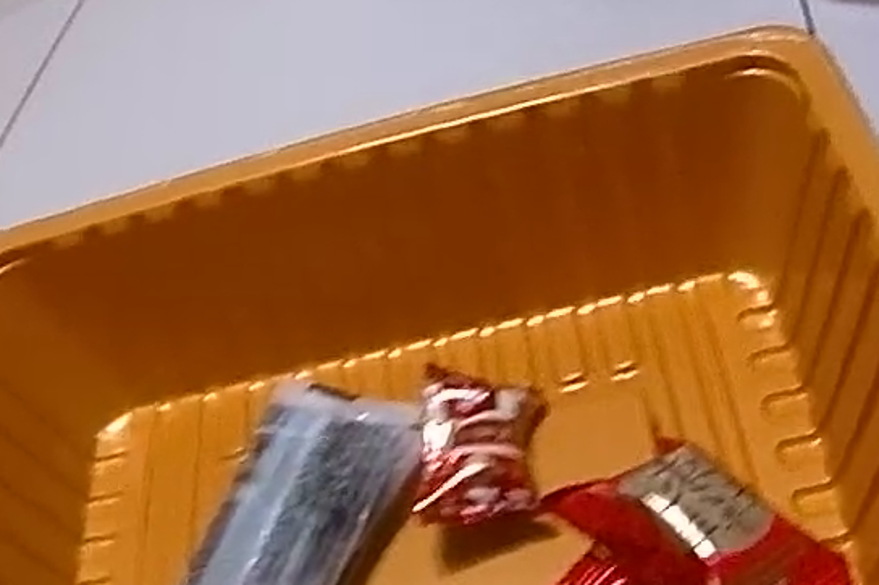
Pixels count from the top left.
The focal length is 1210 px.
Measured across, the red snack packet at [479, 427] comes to 0.028 m.
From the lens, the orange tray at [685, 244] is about 0.346 m away.
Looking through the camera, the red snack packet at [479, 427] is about 0.320 m away.
